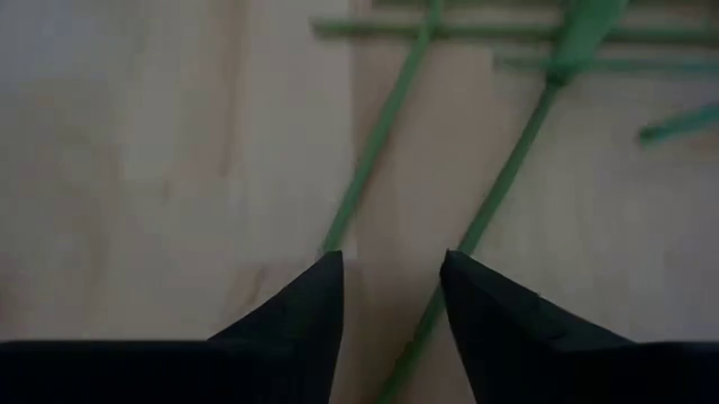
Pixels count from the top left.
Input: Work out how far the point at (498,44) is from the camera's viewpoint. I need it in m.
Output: 0.138 m
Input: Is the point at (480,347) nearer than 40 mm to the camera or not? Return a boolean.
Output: false
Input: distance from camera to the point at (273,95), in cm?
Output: 14.3 cm
